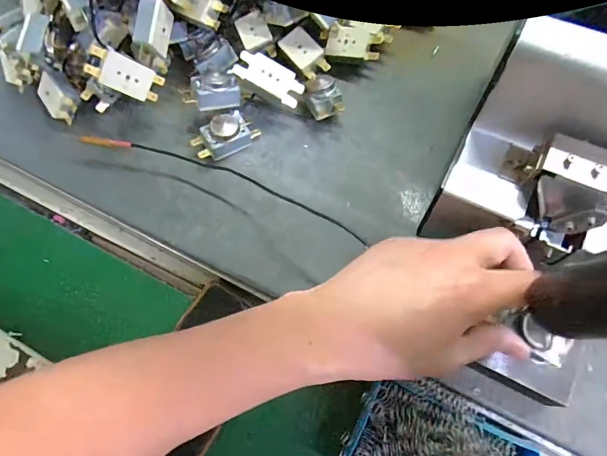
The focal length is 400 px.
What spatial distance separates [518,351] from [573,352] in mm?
54

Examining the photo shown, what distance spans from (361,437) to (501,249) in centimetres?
15.9

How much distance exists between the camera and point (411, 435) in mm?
270

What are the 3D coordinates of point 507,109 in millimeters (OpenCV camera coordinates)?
(136, -79, 267)

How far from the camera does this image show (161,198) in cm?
35.4

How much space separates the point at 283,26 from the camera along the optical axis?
1.212ft

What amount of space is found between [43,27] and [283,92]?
204 mm

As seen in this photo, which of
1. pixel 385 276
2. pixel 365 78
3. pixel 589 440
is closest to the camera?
pixel 385 276

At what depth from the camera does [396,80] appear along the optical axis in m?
0.385

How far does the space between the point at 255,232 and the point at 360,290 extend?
0.456ft

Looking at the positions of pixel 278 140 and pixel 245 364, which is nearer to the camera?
pixel 245 364

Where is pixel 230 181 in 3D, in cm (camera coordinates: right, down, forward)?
(-6.4, -4.0, 34.9)

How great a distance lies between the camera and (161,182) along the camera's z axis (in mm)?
358

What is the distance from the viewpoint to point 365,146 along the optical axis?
360 millimetres

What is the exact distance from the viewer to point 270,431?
0.310 m

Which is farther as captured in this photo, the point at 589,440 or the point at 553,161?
the point at 589,440

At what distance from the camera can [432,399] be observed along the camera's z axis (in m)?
0.276

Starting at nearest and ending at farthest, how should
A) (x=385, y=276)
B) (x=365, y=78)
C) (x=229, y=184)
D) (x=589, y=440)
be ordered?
(x=385, y=276)
(x=589, y=440)
(x=229, y=184)
(x=365, y=78)

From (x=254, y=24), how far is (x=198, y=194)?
0.168 meters

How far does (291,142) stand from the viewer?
1.198 feet

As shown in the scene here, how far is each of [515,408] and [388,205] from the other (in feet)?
0.562

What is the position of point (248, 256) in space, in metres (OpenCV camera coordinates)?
(-0.045, 0.023, 0.324)

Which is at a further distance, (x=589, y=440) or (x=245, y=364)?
(x=589, y=440)
